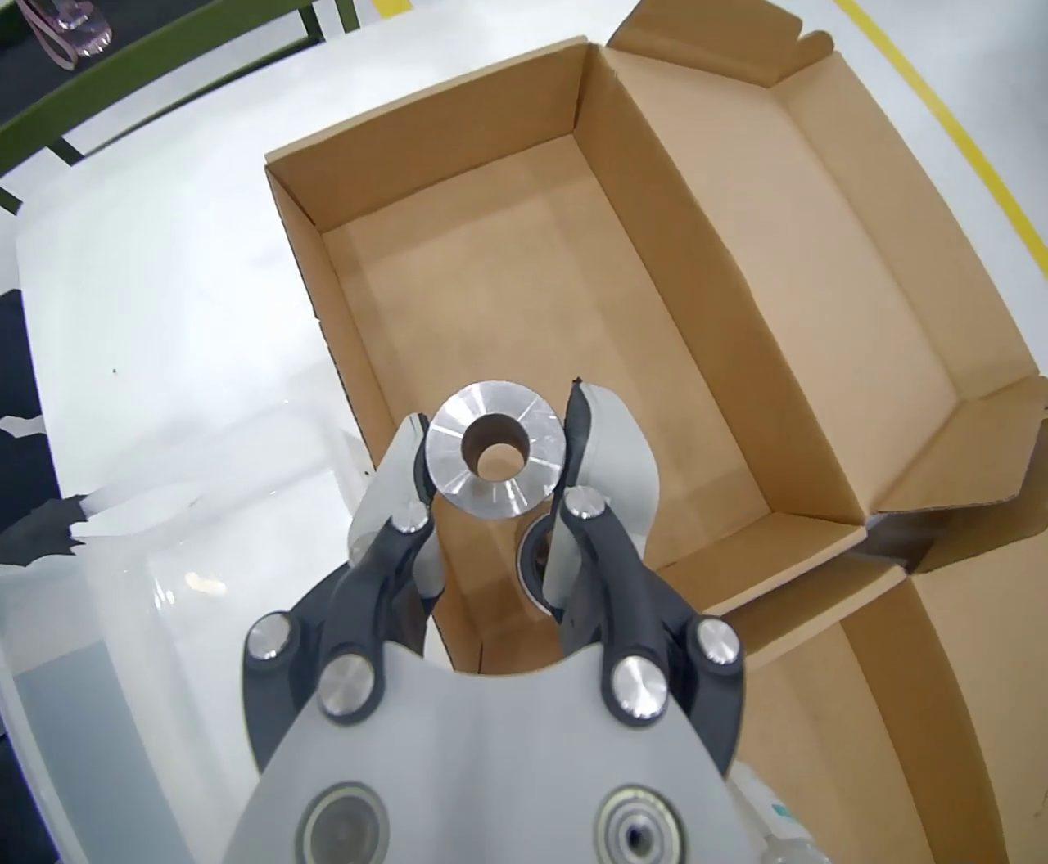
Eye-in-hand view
The round metal bushing at 485,415 appears at a camera distance of 11.0cm.
The round metal bushing at 485,415 has a width of 3.8cm.
